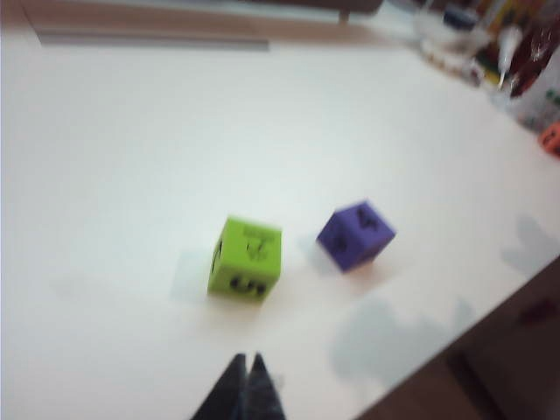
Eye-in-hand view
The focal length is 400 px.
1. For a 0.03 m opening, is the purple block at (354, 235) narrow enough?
No.
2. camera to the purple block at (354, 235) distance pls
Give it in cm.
38.8 cm.
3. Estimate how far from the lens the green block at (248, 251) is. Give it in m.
0.323 m.
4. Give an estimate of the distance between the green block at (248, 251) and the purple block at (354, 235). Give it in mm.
118 mm.
